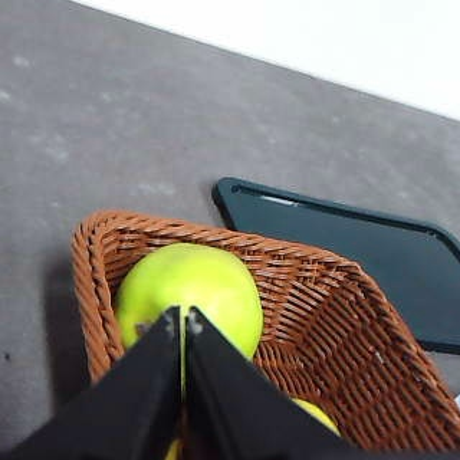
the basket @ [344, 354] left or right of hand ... right
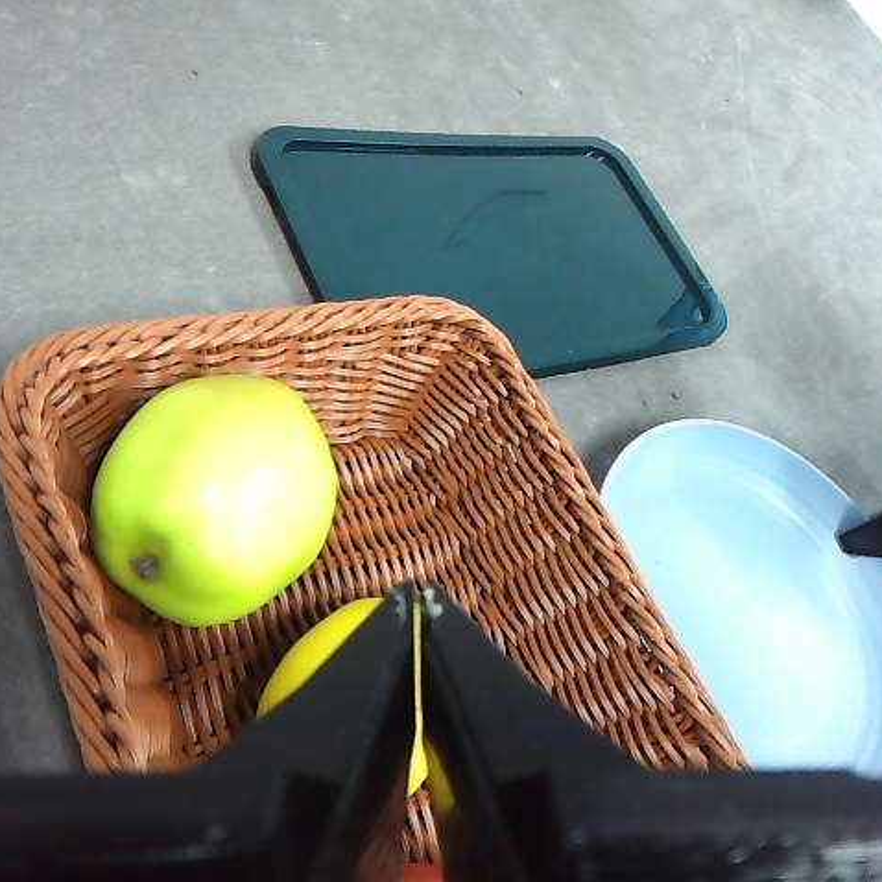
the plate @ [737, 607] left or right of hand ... right
